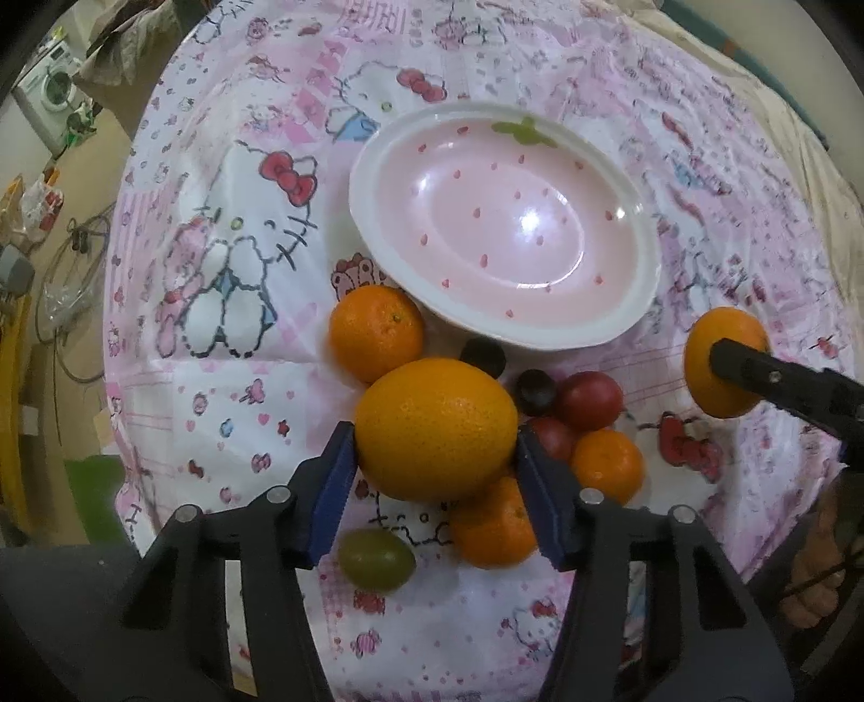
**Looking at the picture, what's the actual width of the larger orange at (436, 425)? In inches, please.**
2.2 in

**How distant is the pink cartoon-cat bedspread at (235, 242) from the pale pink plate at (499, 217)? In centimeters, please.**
15.7 cm

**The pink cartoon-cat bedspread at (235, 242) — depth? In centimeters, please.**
14.3 cm

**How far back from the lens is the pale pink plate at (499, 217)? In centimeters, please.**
19.9 cm

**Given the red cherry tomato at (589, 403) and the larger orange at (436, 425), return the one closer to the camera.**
The larger orange

